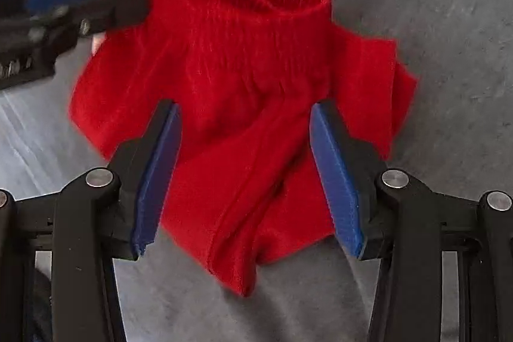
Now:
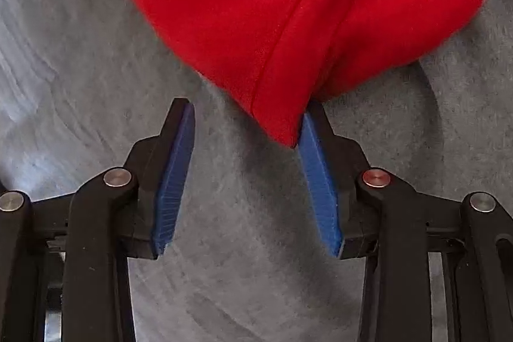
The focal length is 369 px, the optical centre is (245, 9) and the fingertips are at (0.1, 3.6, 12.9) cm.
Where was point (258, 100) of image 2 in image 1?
[211, 262]
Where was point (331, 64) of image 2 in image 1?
[257, 251]
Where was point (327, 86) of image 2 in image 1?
[258, 260]
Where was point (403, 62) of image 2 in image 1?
[313, 241]
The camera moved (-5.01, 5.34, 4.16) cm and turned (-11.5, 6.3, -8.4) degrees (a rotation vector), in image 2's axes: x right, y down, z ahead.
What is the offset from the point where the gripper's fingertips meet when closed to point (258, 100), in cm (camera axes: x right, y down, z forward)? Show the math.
Match in image 1: (211, 262)
Lens distortion: too large to triangulate
Depth by eye ≈ 11.9 cm
Right of the camera = (x - centre x) × depth / focal length = (258 - 245) × 11.9 / 369 = 0.4 cm
Down from the camera = (y - centre y) × depth / focal length = (100 - 9) × 11.9 / 369 = 2.9 cm
From the fingertips = (right, down, depth) - fingertips = (0.4, 2.9, 11.9) - (0.1, 3.6, 12.9) = (0.3, -0.7, -1.0) cm
Would the fingertips close on that exact spot? yes
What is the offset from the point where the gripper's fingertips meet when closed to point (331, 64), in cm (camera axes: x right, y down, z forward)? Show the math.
Match in image 1: (257, 251)
Lens distortion: large, but it mostly cancels out here
Corrected for the turn = (257, 251) rotated by (11.5, -6.3, 8.4) degrees = (190, 154)
Disparity in x = 190 - 331 = -141 px
Pixels from centre = 190 - 245 = -55 px
Depth = (focal length × move right - pixels from centre × move ahead) / disparity = (369 × (-5.01) - (-55) × 4.16) / (-141) = (-1848.69 - (-228.8)) / (-141) = -1619.89 / (-141) = 11.5 cm
Right of the camera = (x - centre x) × depth / focal length = (331 - 245) × 11.5 / 369 = 2.7 cm
Down from the camera = (y - centre y) × depth / focal length = (64 - 9) × 11.5 / 369 = 1.7 cm
From the fingertips = (right, down, depth) - fingertips = (2.7, 1.7, 11.5) - (0.1, 3.6, 12.9) = (2.6, -1.9, -1.4) cm
Would the fingertips close on that exact spot? no
